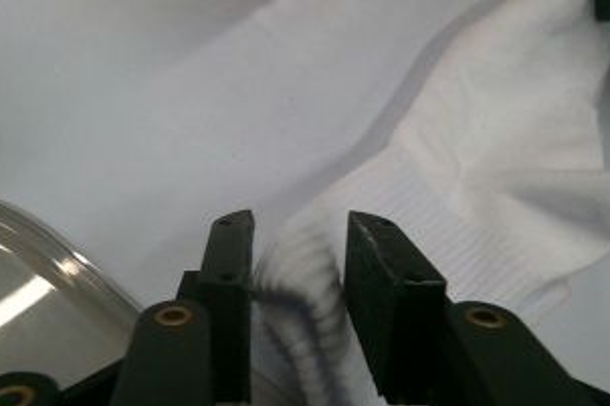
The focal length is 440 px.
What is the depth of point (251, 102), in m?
0.162
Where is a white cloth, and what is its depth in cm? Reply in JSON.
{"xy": [487, 176], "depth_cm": 17.0}
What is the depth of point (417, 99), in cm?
17.8
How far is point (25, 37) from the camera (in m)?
0.143
